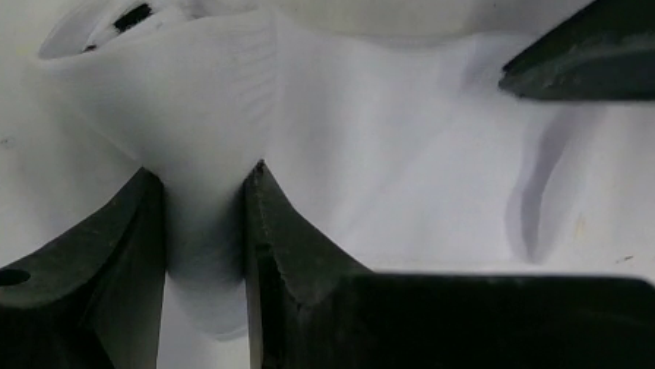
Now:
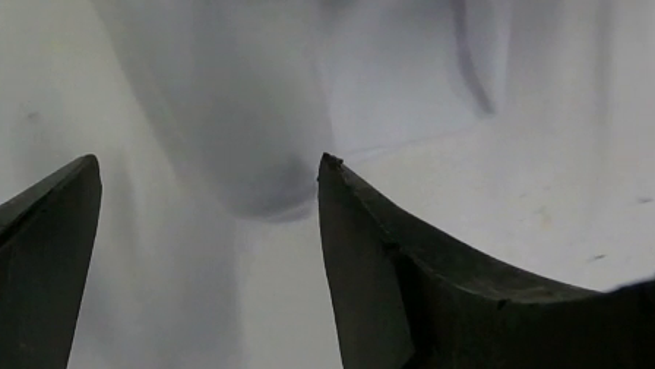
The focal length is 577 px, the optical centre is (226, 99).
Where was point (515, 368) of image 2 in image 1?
on the gripper
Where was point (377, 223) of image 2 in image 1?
on the gripper
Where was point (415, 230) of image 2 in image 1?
on the gripper
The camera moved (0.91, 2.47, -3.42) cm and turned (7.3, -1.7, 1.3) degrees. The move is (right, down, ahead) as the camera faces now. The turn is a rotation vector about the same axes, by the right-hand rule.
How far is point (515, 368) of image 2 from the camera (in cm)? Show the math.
In image 1: it moves with the camera, so can't triangulate
Depth by eye ≈ 5.2 cm
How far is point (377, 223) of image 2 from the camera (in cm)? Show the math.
In image 1: it moves with the camera, so can't triangulate
Depth by eye ≈ 9.8 cm
